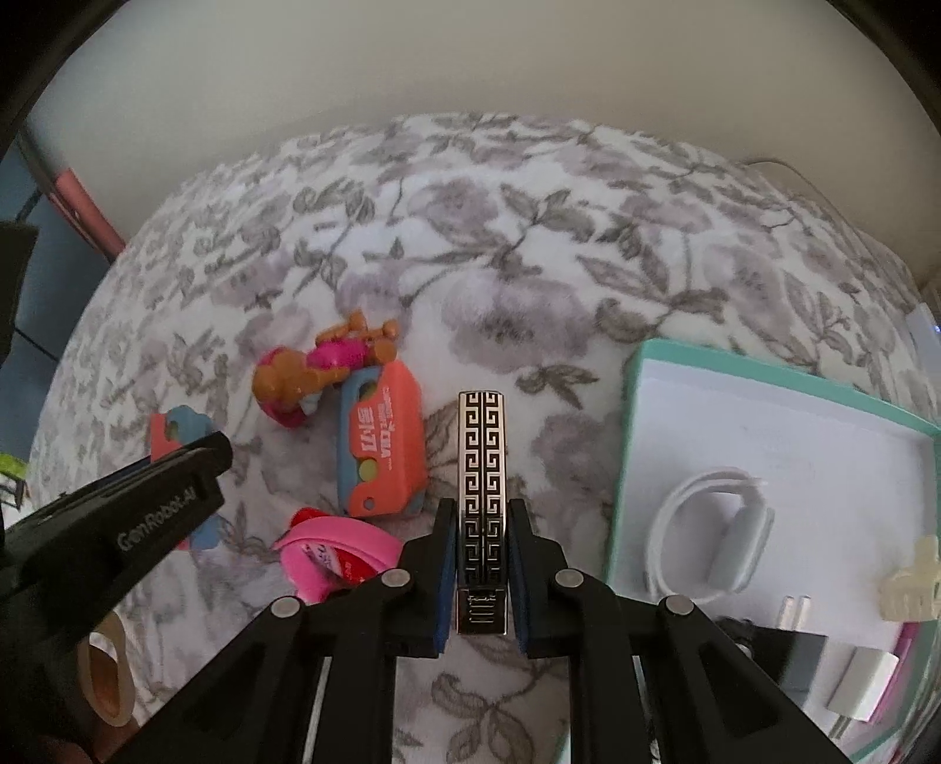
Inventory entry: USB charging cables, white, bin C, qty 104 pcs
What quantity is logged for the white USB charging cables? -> The logged quantity is 104 pcs.
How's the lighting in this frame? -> Dim, with dark corners.
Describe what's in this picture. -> A black gripper holds a patterned metallic bar over a floral cloth, with colourful toy-like items on the left and a teal-rimmed white tray of cables and plugs on the right.
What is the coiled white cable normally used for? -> It's normally used for charging devices or transferring data.
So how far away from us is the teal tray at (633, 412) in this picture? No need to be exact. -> 13 cm.
